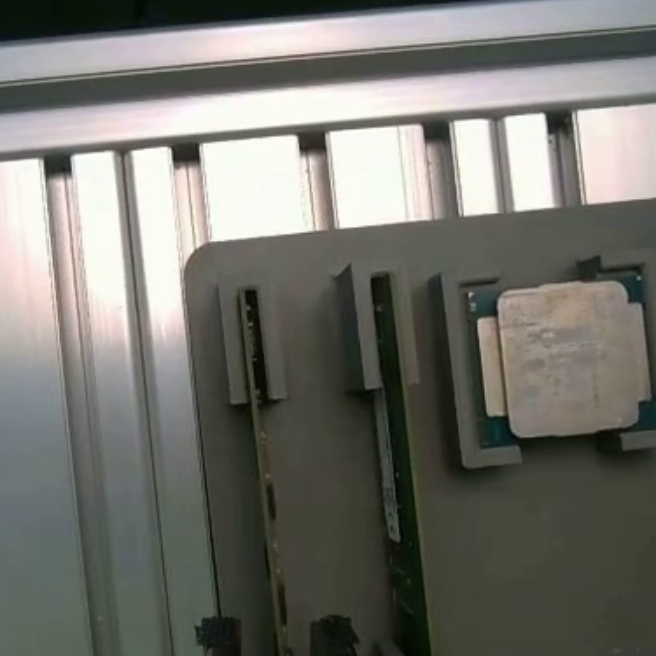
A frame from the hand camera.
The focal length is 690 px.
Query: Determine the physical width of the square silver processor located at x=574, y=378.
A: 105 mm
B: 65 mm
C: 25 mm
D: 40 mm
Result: D
